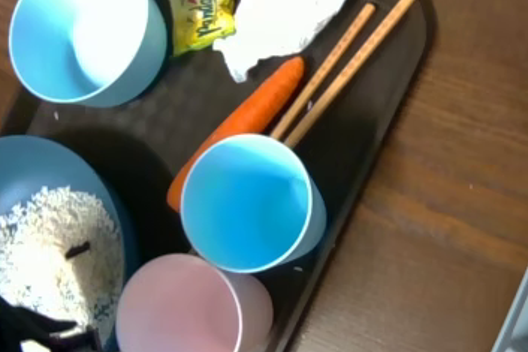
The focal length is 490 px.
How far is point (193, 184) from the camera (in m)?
0.276
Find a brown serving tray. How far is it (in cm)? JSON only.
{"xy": [135, 138], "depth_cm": 38.2}
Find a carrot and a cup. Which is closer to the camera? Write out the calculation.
Carrot: at (265, 104), depth ≈ 34.0 cm
Cup: at (88, 32), depth ≈ 39.2 cm
Comparison: 34.0 < 39.2
Closer: carrot
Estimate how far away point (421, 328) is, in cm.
32.1
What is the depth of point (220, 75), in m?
0.372
